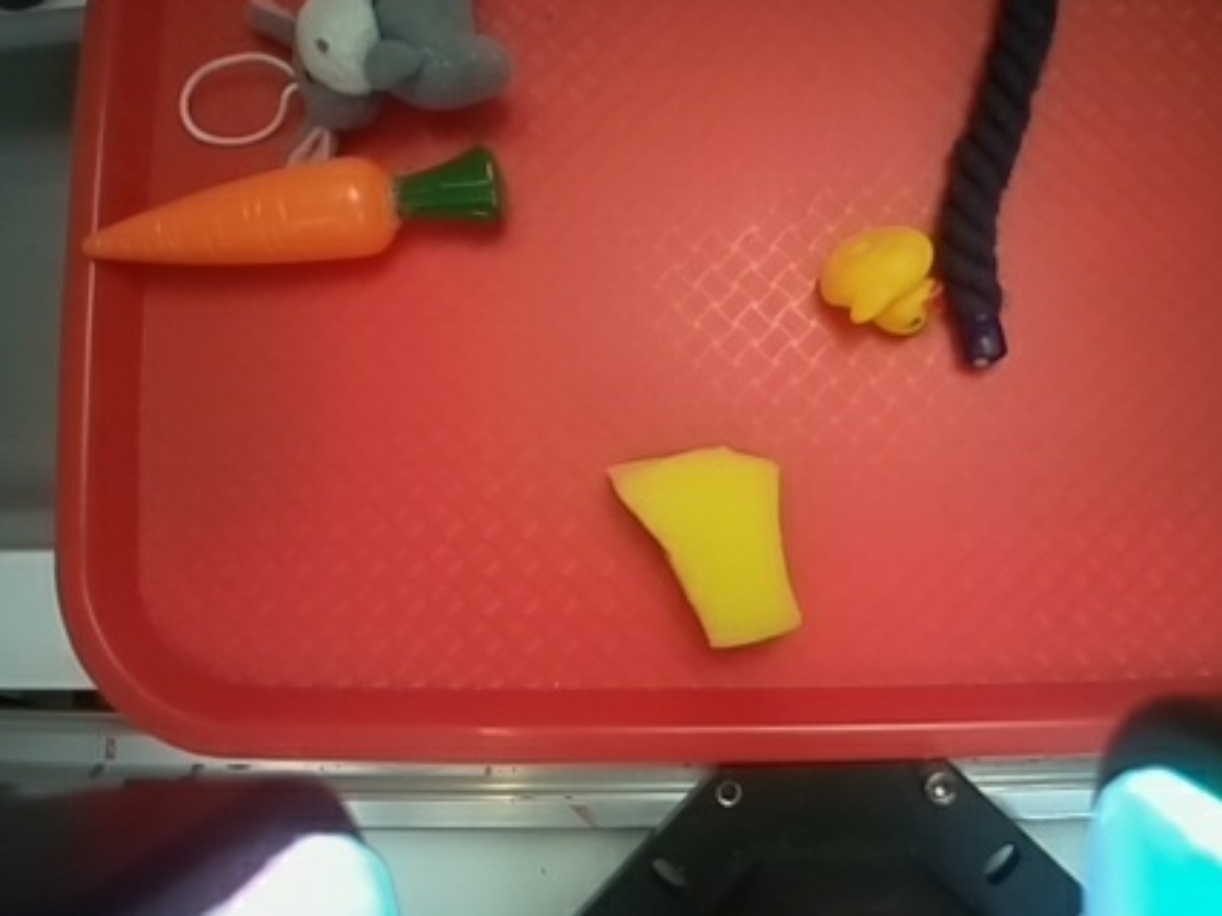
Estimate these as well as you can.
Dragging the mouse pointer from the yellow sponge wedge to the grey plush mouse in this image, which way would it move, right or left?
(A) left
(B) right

(A) left

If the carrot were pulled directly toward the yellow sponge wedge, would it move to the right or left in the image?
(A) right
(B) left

(A) right

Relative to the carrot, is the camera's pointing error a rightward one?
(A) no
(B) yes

(B) yes

